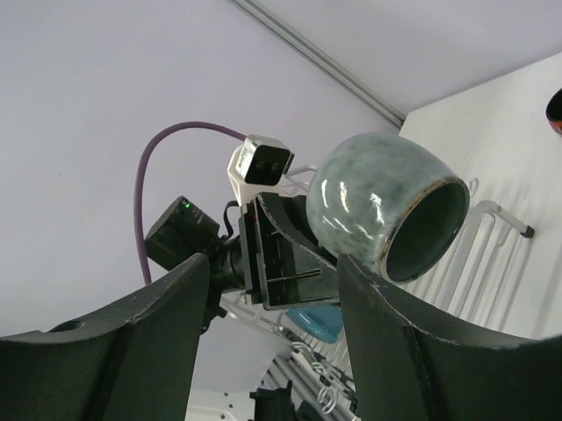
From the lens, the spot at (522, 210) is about 48.6 centimetres away.
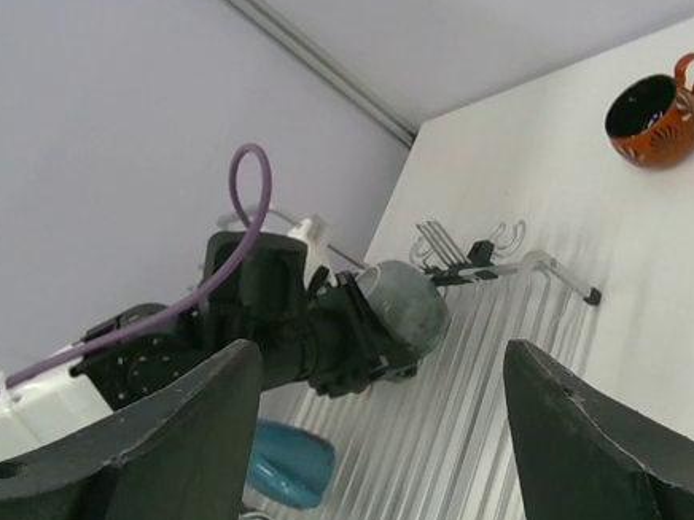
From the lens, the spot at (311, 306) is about 53.5 centimetres away.
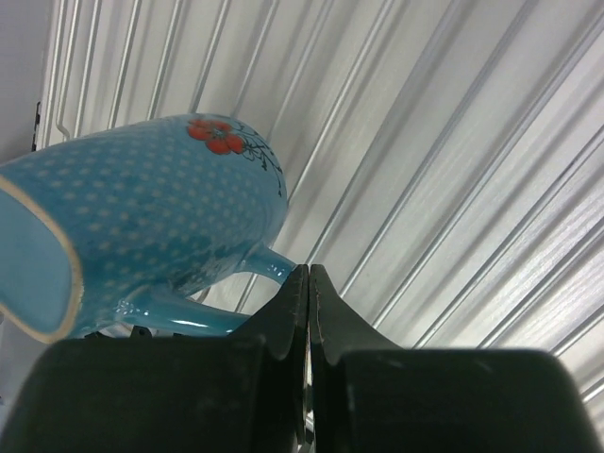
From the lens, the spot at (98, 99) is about 26.5 centimetres away.
